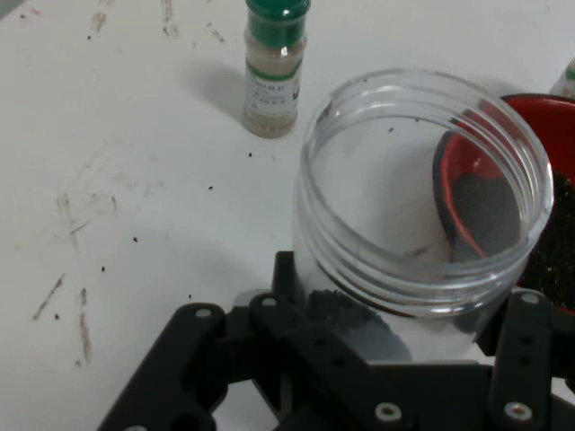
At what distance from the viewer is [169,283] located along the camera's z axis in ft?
1.048

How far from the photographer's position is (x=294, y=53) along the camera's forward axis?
32.6 centimetres

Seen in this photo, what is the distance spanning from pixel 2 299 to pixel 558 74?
0.433 m

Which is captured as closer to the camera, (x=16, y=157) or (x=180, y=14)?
(x=16, y=157)

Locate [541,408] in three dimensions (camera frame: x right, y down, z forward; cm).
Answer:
(4.5, 3.4, 9.7)

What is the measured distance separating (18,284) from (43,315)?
0.026 meters

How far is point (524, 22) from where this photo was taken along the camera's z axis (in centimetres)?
47.4

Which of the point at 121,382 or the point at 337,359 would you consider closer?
the point at 337,359

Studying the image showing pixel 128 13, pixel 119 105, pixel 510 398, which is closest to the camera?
pixel 510 398

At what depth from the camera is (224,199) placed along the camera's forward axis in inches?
13.88

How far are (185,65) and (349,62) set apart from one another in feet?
0.418

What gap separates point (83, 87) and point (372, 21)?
0.237 meters

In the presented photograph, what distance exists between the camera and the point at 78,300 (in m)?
0.310

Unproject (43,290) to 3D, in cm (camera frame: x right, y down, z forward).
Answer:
(-13.9, 4.3, 31.1)

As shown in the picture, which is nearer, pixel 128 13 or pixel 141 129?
pixel 141 129

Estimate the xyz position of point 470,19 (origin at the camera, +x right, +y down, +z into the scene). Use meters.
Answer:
(0.156, -0.168, 0.470)

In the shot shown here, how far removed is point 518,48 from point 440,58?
0.071 metres

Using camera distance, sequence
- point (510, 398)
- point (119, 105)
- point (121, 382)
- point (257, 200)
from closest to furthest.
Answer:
point (510, 398)
point (121, 382)
point (257, 200)
point (119, 105)

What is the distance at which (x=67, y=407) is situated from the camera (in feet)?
0.920

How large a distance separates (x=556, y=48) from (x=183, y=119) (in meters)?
0.317

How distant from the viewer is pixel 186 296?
1.037ft

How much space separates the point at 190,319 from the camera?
0.455 ft

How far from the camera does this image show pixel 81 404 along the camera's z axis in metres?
0.282
